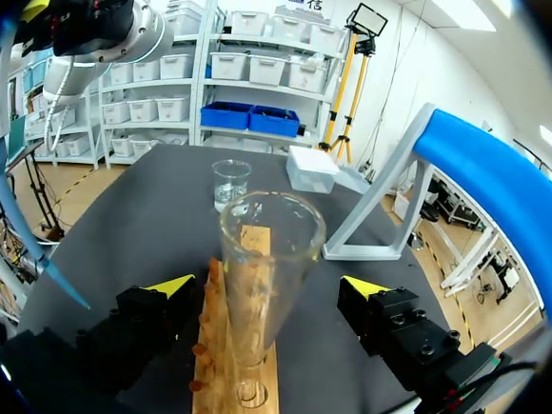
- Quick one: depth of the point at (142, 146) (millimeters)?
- 1621 mm
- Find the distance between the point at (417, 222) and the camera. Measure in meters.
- 1.689 m
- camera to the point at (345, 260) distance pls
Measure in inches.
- 12.3 in
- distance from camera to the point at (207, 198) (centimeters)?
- 38.4 cm
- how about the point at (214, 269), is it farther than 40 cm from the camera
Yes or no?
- no
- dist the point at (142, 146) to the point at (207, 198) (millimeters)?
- 1821 mm
